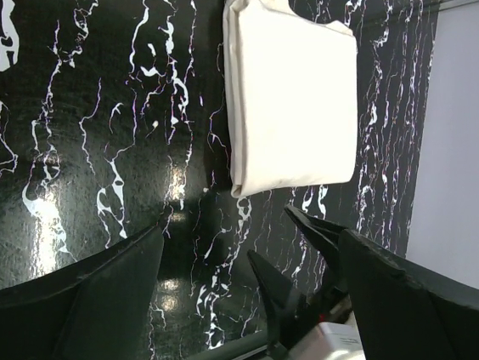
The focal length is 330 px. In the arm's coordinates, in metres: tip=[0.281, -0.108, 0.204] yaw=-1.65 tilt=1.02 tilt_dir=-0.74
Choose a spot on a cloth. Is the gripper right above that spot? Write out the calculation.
Cloth: pixel (290, 65)
Going straight down, the gripper lands at: (93, 190)
Offset right in the image ≈ 0.218 m
Offset up in the image ≈ 0.137 m
Image right, in the arm's axes = (cos(yaw), sin(yaw)) = (cos(-1.65), sin(-1.65)) = (-0.079, -0.997)
Image up, in the arm's axes = (-sin(yaw), cos(yaw)) = (0.997, -0.079)
Move = offset right · image right + offset up · image up = 0.218 · (-0.079, -0.997) + 0.137 · (0.997, -0.079) = (0.119, -0.228) m
Target = tip + move = (0.281, -0.108) + (0.119, -0.228) = (0.400, -0.336) m
Distance to move = √(0.119² + (-0.228)²) = 0.257 m
Lined up (within 0.02 m)? 0.257 ≥ 0.02, so no
